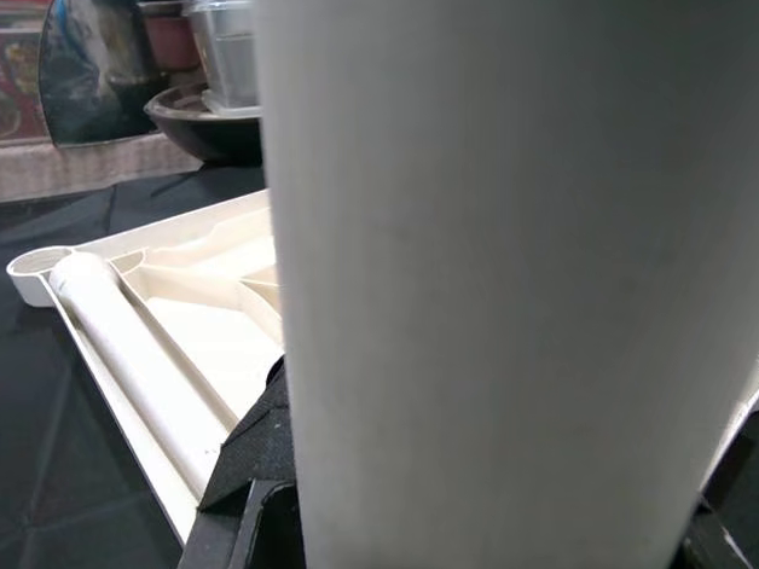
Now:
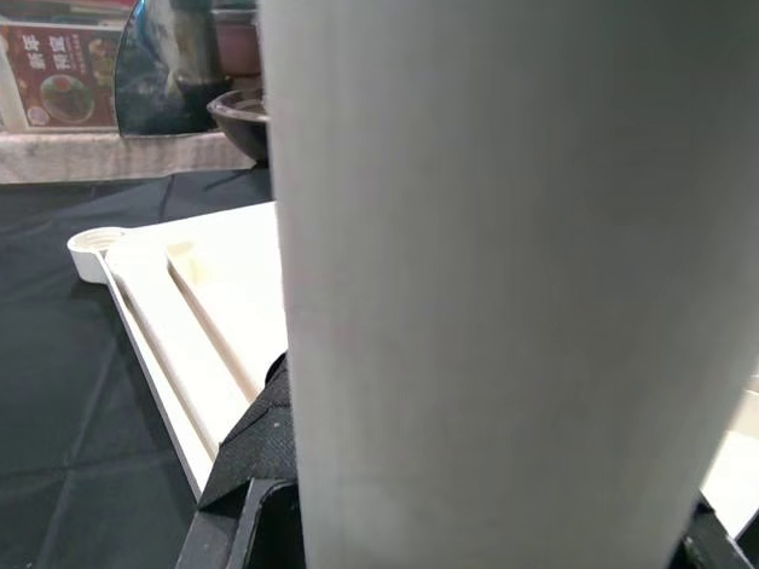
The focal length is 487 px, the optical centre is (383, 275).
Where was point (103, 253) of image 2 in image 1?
[46, 275]
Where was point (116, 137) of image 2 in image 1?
[50, 147]
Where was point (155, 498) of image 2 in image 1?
[130, 542]
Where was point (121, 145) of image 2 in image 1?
[57, 156]
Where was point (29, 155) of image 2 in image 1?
out of view
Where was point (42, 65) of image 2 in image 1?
out of view
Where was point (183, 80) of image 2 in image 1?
[115, 80]
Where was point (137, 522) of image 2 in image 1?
out of view
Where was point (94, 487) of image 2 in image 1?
[61, 540]
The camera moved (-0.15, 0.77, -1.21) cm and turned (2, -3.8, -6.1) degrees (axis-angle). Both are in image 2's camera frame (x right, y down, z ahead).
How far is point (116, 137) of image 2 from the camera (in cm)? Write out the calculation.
In image 1: (50, 147)
Lens distortion: small
Without the rotation = (50, 147) rotated by (-2, 3.8, 6.1) degrees = (112, 139)
Shift in x = 112 - 116 = -4 px, too small to triangulate
Depth ≈ 87.7 cm
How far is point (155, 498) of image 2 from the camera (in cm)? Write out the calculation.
In image 1: (130, 542)
Lens distortion: small
Without the rotation = (130, 542) rotated by (-2, 3.8, 6.1) degrees = (138, 529)
Shift in y = 529 - 498 = 31 px
Pixels from centre = 529 - 275 = 254 px
Depth = (focal length * move down - pixels from centre * move ahead) / shift = (487 * 0.77 - 254 * (-1.21)) / 31 = (374.99 - (-307.34)) / 31 = 682.33 / 31 = 22.0 cm
